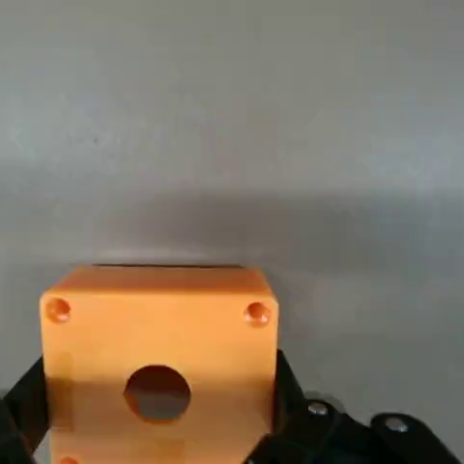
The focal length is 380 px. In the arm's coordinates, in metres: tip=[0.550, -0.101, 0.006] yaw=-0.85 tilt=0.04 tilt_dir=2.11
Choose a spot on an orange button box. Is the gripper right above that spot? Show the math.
Orange button box: pixel (159, 360)
Where the gripper would land: (166, 358)
Gap right in the image ≈ 0.001 m
Gap up in the image ≈ 0.016 m
Image right, in the arm's axes = (cos(yaw), sin(yaw)) = (cos(-0.85), sin(-0.85)) = (0.660, -0.751)
Image up, in the arm's axes = (-sin(yaw), cos(yaw)) = (0.751, 0.660)
Move = gap right × image right + gap up × image up = 0.001 × (0.660, -0.751) + 0.016 × (0.751, 0.660) = (0.013, 0.010) m
New position = tip + move = (0.550, -0.101) + (0.013, 0.010) = (0.563, -0.091) m
Length of the move = √(0.013² + 0.010²) = 0.016 m
Lined up (within 0.02 m)? 0.016 < 0.02, so yes
